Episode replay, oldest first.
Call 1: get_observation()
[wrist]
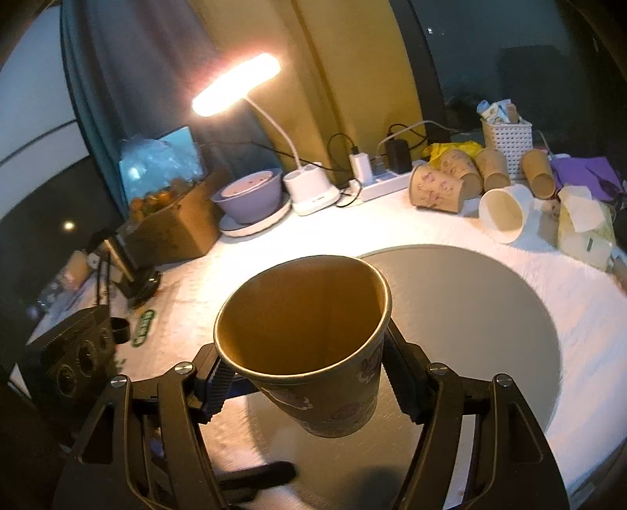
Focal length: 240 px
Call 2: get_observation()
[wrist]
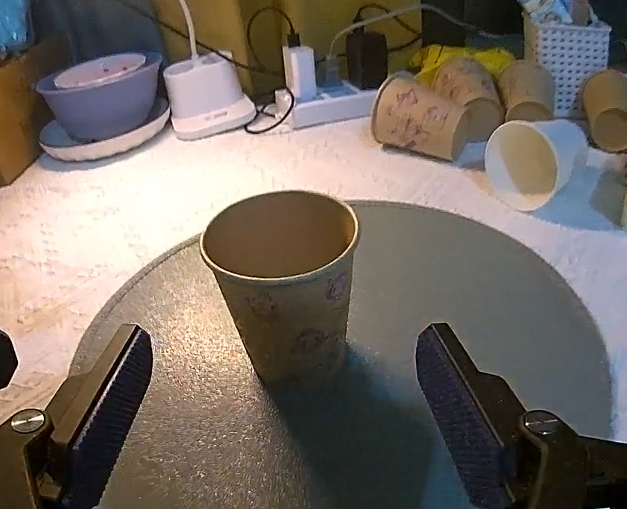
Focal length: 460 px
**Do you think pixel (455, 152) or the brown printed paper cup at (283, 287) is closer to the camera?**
the brown printed paper cup at (283, 287)

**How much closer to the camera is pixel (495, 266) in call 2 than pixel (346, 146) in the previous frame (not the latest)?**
182 millimetres

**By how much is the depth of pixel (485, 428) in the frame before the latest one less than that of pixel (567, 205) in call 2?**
292 millimetres

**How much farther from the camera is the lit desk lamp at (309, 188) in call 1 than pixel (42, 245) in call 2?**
150 millimetres

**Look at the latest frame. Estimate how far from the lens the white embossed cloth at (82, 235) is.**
approximately 363 millimetres

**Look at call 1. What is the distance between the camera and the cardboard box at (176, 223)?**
approximately 428 millimetres

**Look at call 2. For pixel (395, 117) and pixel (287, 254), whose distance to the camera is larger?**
pixel (395, 117)

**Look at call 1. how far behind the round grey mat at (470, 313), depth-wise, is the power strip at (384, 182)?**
approximately 254 millimetres

